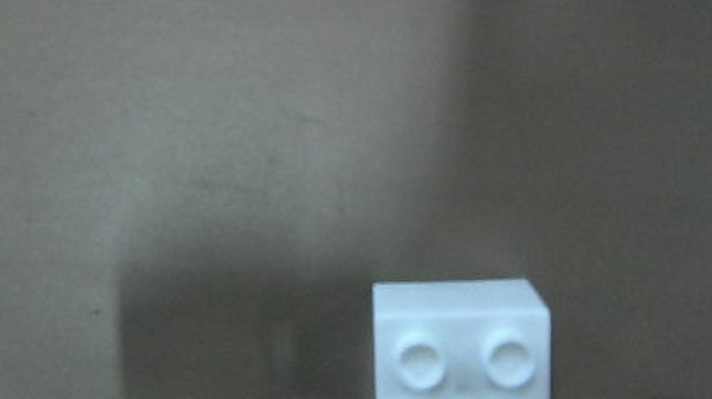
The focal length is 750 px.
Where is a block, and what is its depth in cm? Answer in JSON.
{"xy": [463, 346], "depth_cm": 13.9}
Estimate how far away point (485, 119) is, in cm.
15.3
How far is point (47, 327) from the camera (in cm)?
15.8
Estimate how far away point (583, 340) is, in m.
0.159
